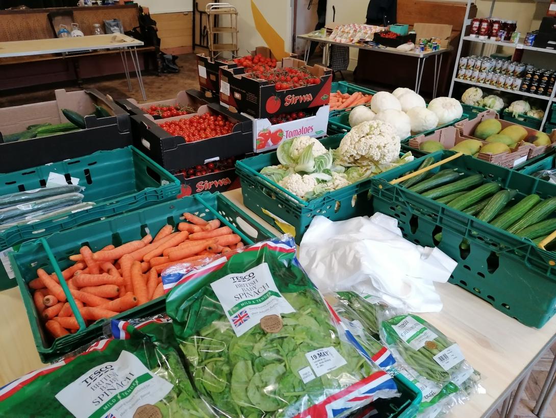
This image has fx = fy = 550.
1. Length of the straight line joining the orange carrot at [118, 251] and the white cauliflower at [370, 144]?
74.3 cm
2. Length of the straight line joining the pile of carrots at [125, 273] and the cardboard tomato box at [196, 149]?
59.6 cm
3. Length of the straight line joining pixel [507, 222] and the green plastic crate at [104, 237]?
97.8 cm
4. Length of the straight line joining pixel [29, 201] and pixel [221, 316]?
80.0 cm
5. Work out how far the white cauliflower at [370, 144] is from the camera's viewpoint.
156.8 cm
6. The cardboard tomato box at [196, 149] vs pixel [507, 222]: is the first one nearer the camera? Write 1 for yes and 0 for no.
0
